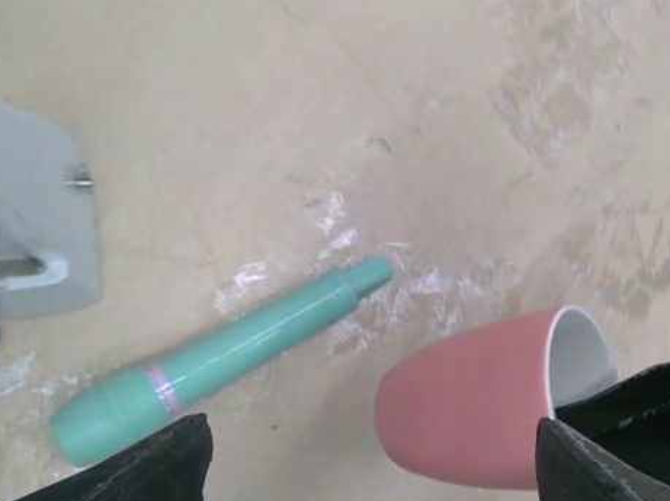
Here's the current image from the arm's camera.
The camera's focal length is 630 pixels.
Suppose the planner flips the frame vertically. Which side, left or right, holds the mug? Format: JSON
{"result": "right"}
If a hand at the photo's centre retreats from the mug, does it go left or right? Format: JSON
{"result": "left"}
